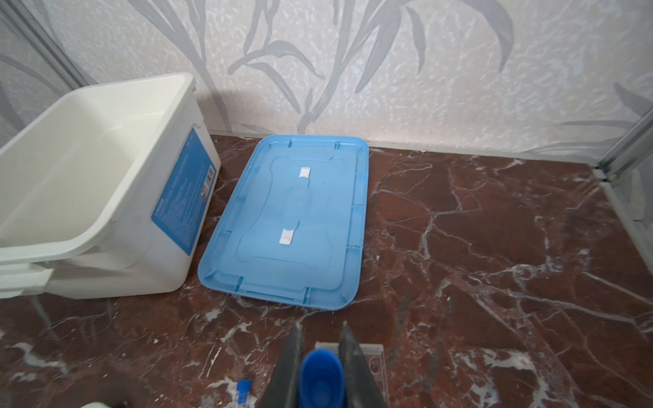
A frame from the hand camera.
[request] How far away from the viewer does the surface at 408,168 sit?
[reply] 44.7 cm
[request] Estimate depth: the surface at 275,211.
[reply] 41.3 cm
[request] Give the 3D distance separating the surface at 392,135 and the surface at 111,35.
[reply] 64.8 cm
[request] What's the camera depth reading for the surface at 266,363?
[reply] 28.6 cm
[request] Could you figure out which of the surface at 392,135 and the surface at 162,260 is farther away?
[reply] The surface at 392,135
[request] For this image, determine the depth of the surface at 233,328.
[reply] 31.4 cm
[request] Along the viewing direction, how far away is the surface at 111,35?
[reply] 50.2 cm
